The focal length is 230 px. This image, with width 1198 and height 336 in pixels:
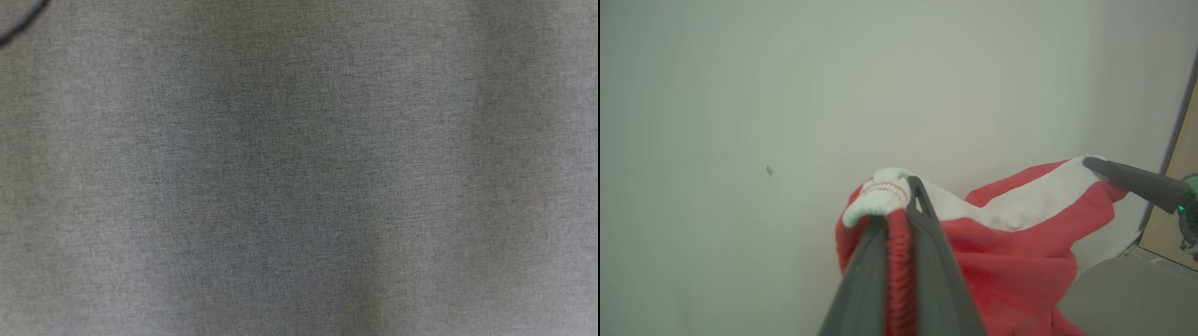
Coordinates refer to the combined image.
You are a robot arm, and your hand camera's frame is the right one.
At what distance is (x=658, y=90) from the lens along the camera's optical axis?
15.1 centimetres

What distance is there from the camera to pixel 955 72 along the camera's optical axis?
0.270 metres

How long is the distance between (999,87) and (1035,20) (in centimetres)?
15.9

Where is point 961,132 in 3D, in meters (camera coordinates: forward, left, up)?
(0.295, -0.079, 0.060)

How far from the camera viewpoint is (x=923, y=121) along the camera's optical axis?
0.865ft

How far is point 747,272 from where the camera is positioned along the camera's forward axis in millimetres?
207

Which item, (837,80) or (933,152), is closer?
(837,80)

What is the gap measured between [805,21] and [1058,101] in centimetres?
43.7

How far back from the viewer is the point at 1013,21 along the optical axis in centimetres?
33.5

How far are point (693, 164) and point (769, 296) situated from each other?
143 millimetres

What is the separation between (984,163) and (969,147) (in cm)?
4.2

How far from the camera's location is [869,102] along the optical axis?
22.7 centimetres

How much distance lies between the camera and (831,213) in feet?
0.771

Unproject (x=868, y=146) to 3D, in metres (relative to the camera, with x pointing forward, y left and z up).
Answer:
(0.238, 0.034, 0.034)

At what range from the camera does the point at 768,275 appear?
0.218m

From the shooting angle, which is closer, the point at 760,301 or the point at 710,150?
the point at 710,150

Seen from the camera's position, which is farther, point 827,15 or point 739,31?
point 827,15
